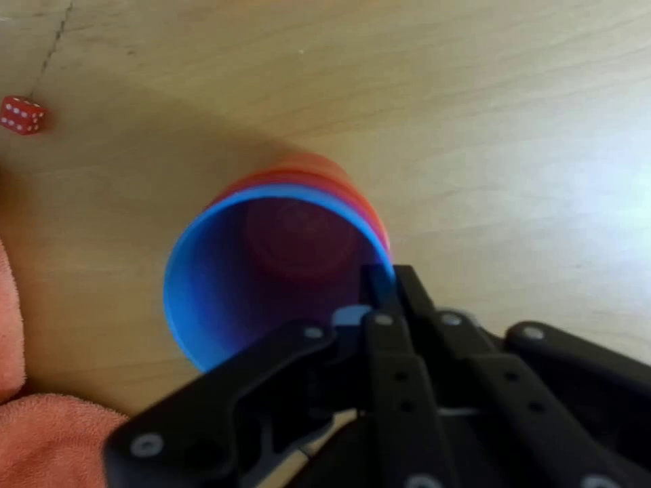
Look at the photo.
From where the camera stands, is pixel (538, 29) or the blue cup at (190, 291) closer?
Pretty sure it's the blue cup at (190, 291).
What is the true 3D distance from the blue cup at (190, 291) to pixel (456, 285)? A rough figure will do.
Somewhere around 182 mm.
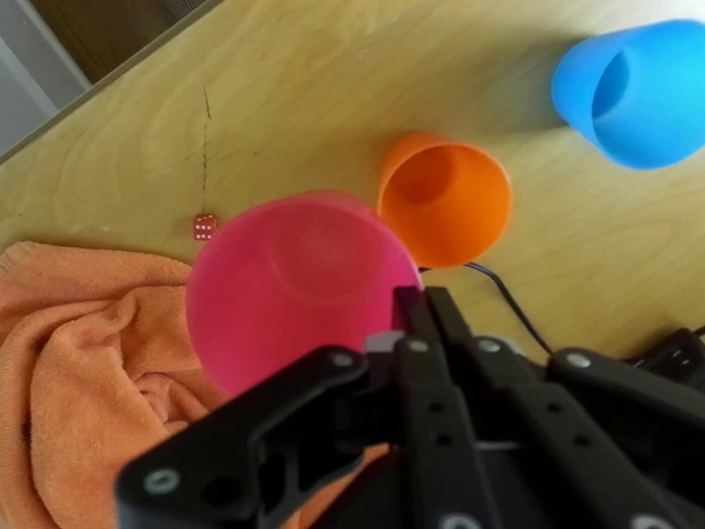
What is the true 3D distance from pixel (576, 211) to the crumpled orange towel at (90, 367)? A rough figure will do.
Somewhere around 365 mm.
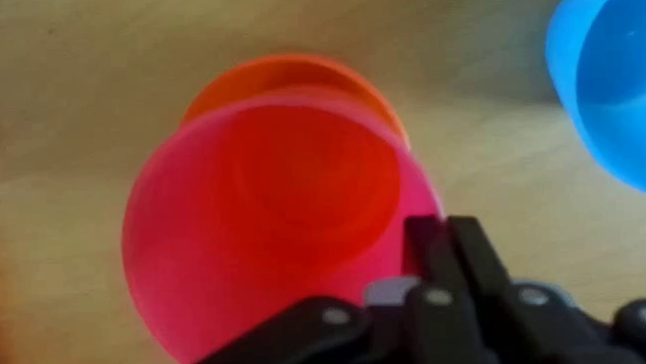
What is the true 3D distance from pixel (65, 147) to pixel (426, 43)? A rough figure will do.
Somewhere around 164 mm.
